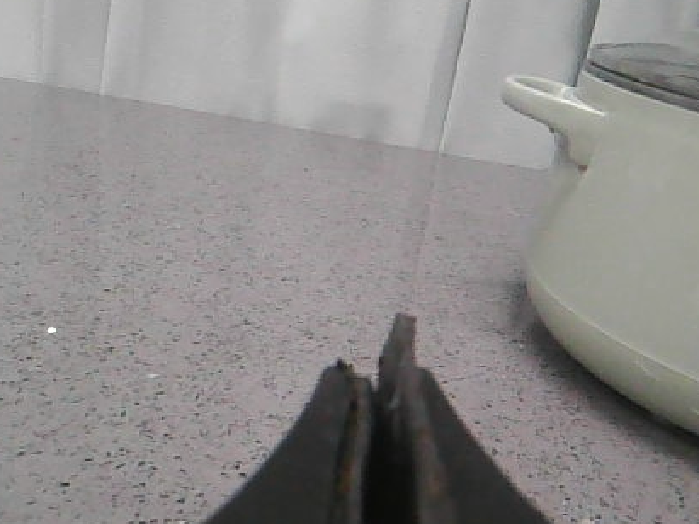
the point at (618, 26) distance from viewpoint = 72 cm.
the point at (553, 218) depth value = 38 cm.
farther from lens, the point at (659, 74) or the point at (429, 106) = The point at (429, 106).
